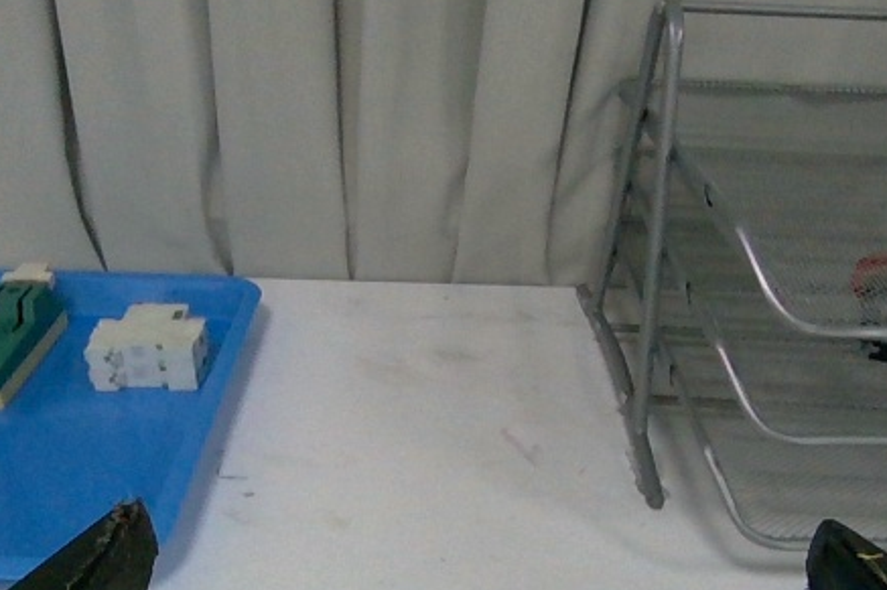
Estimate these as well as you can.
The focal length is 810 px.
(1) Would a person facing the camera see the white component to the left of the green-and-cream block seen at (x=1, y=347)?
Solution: Yes.
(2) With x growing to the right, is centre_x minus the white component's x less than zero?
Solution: No.
